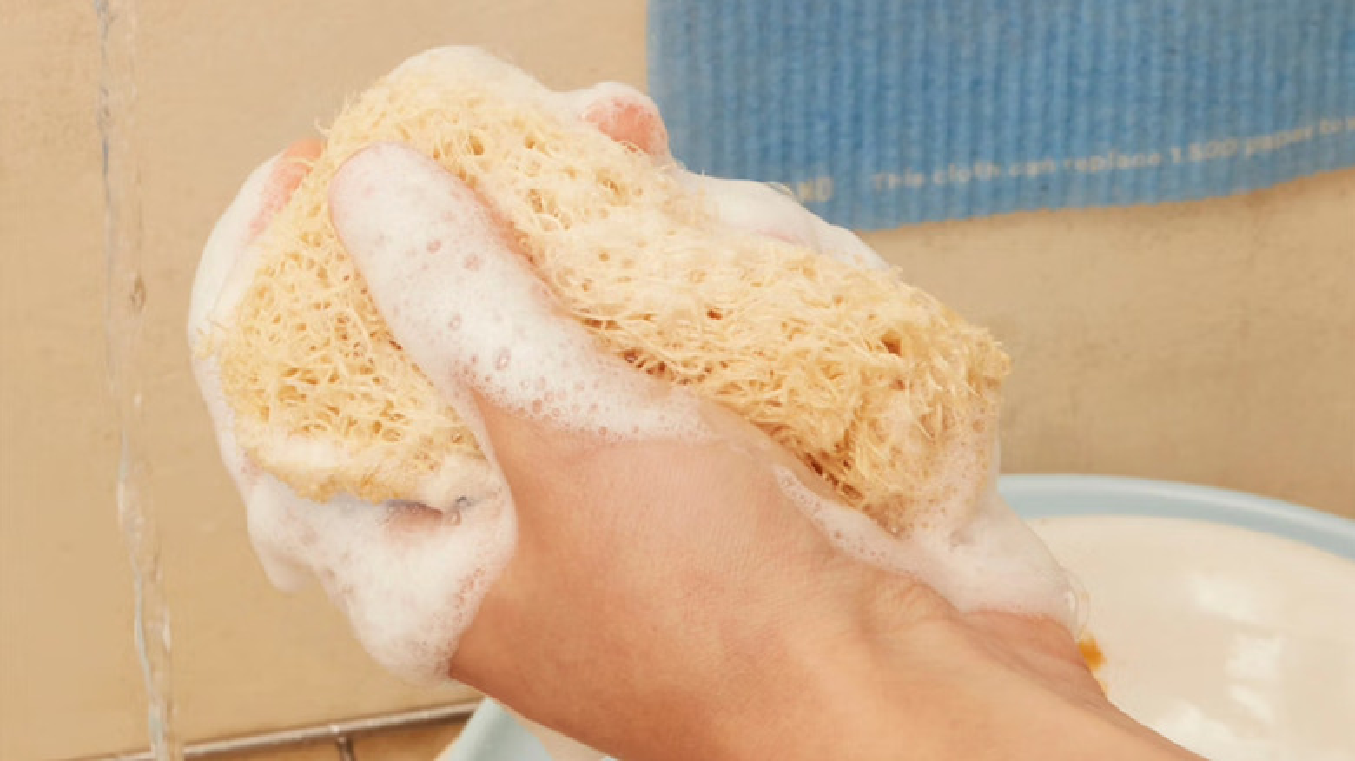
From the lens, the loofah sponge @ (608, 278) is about 347 millimeters away.
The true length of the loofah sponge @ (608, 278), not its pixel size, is 130 millimeters.
